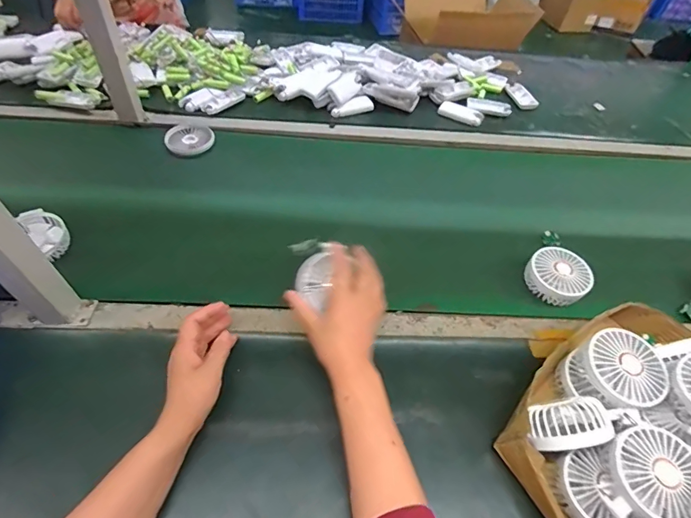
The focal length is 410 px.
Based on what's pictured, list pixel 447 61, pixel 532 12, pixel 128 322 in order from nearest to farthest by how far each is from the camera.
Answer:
1. pixel 128 322
2. pixel 447 61
3. pixel 532 12

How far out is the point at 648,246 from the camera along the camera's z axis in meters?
0.710

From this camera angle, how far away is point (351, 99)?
861 mm

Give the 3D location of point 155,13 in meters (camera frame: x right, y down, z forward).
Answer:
(-0.500, -0.646, 1.079)

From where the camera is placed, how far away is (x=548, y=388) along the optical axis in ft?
1.763

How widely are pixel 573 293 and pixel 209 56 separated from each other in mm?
830

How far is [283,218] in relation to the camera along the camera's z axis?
27.09 inches

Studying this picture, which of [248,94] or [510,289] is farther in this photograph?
[248,94]

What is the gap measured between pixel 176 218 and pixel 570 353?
0.594 m

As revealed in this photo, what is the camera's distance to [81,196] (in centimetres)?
66.2

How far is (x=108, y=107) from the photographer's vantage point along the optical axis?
0.797m

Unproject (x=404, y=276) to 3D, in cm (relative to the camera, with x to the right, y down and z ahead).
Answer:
(10.2, 3.0, 72.2)

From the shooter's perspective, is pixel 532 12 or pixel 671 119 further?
pixel 532 12

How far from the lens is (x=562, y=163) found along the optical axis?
0.837 m

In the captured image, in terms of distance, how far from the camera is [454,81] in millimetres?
924

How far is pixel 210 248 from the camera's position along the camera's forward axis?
0.633 meters

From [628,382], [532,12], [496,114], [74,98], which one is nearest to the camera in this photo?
[628,382]

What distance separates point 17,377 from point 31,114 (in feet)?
1.777

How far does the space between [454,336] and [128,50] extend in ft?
2.915

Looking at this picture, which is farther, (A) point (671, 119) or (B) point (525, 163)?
(A) point (671, 119)

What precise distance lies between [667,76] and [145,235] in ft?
4.275

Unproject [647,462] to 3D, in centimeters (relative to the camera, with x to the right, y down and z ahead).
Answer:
(29.3, 19.7, 40.8)

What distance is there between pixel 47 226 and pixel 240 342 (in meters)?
0.359
